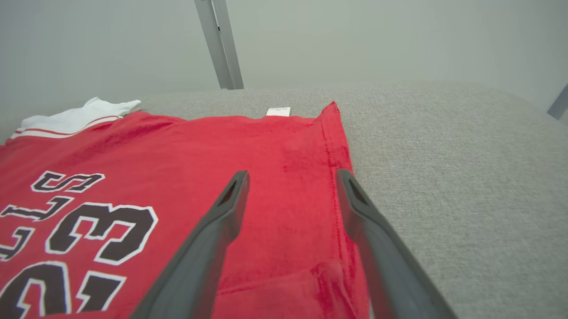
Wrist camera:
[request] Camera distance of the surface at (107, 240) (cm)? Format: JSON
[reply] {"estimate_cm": 14.9}
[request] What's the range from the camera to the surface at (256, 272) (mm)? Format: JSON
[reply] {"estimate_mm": 125}
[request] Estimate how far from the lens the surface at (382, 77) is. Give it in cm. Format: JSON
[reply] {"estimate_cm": 59.8}
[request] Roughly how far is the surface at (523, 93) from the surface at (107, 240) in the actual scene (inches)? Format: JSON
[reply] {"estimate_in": 37.2}
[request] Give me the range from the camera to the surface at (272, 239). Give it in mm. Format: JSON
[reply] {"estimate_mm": 141}
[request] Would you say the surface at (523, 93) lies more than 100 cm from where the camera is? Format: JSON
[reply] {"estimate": false}
